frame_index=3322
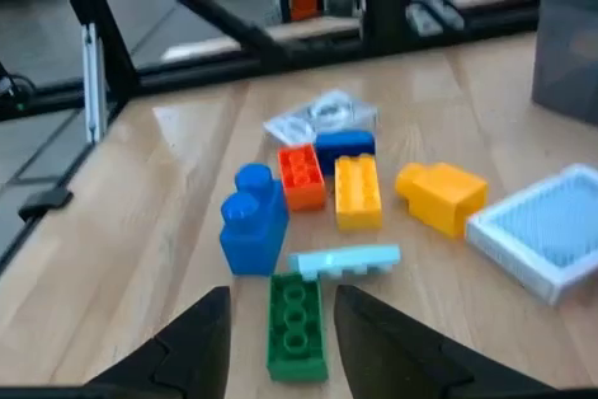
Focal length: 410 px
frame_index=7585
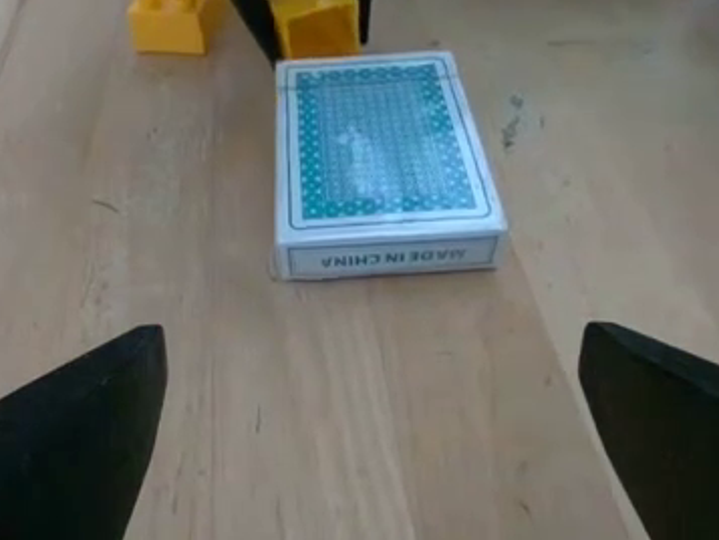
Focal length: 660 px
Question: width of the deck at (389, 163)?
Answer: Around 6.5 cm across.

